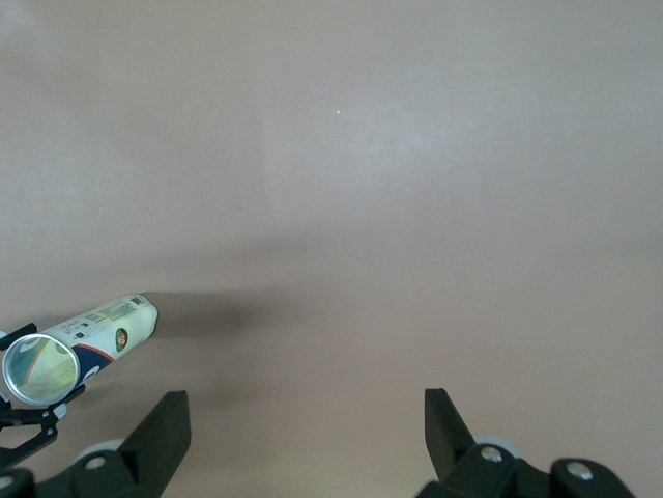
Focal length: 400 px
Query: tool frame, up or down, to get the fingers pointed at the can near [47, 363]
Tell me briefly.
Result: Move the gripper down.
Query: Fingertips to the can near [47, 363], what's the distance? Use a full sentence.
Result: Right now, the can near [47, 363] is 44.0 cm from the gripper tips.
